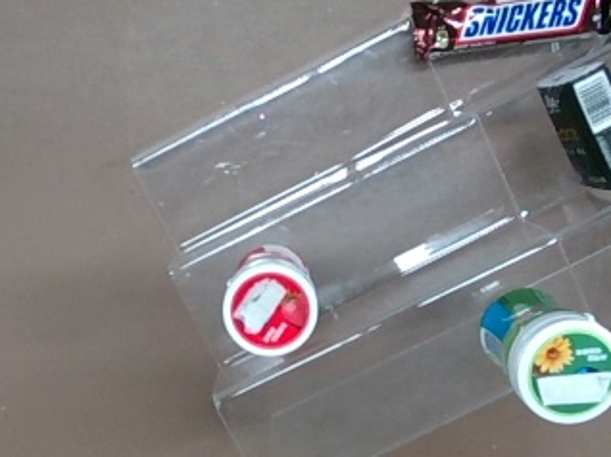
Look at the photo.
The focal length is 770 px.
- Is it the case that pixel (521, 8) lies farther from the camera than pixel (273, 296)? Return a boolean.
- True
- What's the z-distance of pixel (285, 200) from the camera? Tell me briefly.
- The depth is 56.4 centimetres.
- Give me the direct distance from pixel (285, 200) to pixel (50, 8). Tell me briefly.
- About 21.7 centimetres.
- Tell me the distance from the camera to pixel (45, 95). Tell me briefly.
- Somewhere near 55.5 centimetres.
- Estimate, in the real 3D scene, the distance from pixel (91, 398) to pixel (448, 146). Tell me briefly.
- About 33.5 centimetres.
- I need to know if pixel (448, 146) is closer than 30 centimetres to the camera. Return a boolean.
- False
